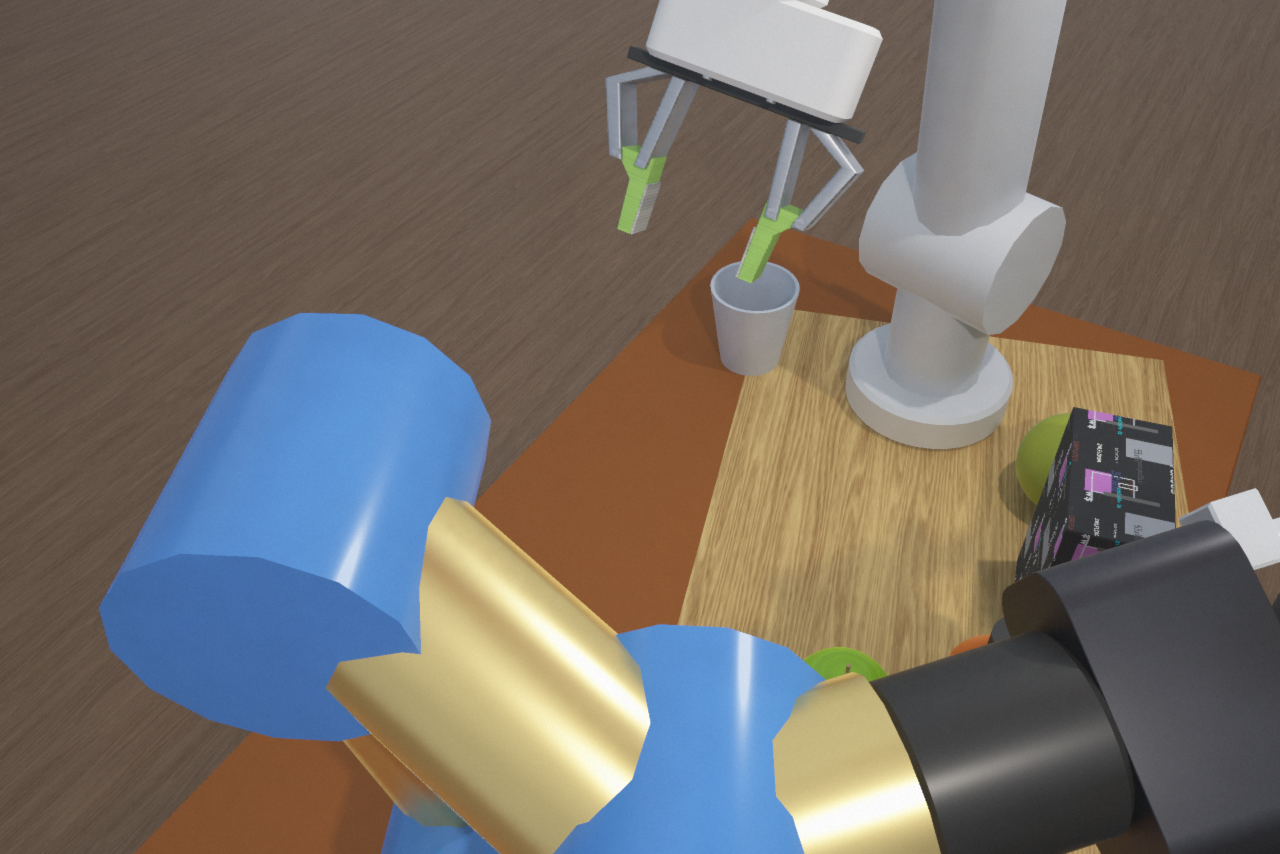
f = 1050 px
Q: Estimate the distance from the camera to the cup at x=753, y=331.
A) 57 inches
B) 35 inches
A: B) 35 inches
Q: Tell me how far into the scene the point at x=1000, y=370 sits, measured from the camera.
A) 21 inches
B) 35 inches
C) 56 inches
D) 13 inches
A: B) 35 inches
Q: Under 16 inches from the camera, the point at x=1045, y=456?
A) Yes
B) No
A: B) No
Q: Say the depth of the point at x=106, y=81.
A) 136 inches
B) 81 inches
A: A) 136 inches
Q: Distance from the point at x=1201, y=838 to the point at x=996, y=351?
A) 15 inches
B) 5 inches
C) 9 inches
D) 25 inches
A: D) 25 inches
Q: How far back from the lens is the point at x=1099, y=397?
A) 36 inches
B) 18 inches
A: A) 36 inches
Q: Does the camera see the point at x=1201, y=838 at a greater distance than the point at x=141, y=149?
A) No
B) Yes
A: A) No
